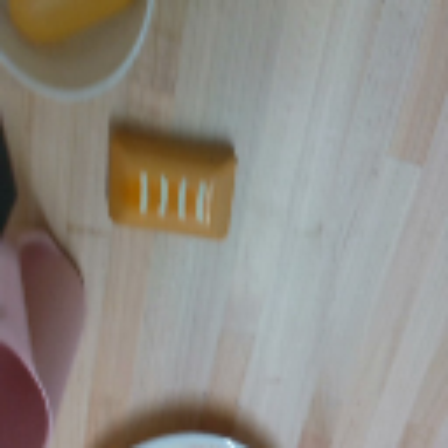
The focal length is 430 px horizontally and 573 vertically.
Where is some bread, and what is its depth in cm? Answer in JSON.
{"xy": [173, 180], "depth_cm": 31.2}
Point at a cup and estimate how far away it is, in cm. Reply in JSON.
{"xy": [43, 341], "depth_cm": 27.8}
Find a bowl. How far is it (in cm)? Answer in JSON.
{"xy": [71, 57], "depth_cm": 29.4}
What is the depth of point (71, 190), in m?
0.333
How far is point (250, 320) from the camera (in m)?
0.367
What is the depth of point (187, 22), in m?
0.300
